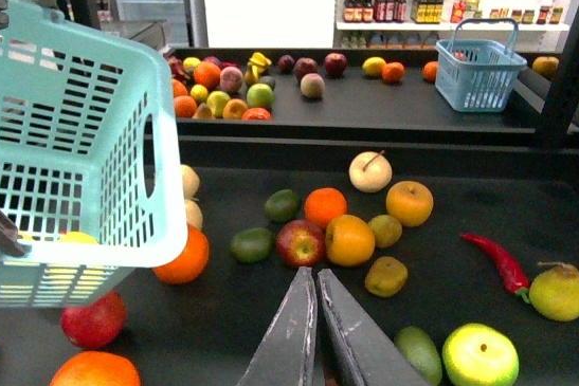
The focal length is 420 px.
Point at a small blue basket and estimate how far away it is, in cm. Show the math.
Location: (480, 75)
Endpoints: (437, 65), (527, 65)
Span in the image = 527 − 437 = 90 px
Actual span ≈ 26.4 cm
Distance = focal length × actual span ÷ span in the image = 420 × 26.4 ÷ 90 = 123.2 cm
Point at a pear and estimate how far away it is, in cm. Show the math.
Location: (558, 291)
Endpoints: (540, 314), (576, 268)
Span in the image = √((576 − 540)² + (314 − 268)²) = 58 px
Actual span ≈ 8.2 cm
Distance = focal length × actual span ÷ span in the image = 420 × 8.2 ÷ 58 = 59.4 cm
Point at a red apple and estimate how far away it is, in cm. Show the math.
Location: (300, 243)
Endpoints: (275, 244), (324, 244)
Span in the image = 324 − 275 = 49 px
Actual span ≈ 8.1 cm
Distance = focal length × actual span ÷ span in the image = 420 × 8.1 ÷ 49 = 69.4 cm
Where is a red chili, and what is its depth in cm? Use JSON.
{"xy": [506, 267], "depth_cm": 67.0}
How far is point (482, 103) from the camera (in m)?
1.250
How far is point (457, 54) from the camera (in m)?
1.416
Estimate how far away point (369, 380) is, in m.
0.065
